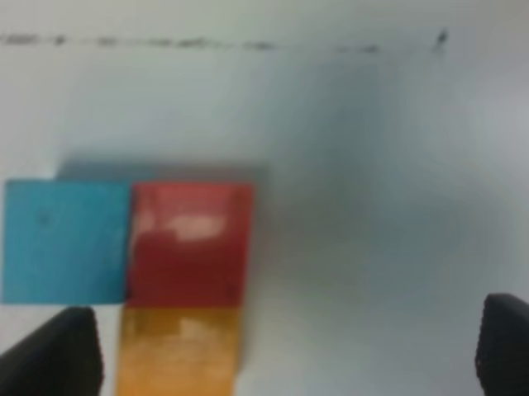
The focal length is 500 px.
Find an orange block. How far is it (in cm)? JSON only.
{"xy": [178, 351], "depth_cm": 18.4}
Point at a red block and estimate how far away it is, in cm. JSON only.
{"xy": [190, 237], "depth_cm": 18.1}
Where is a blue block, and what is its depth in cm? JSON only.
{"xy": [67, 227], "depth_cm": 17.4}
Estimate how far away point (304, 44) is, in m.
0.208
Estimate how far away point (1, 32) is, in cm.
20.8
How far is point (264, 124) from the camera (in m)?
0.210
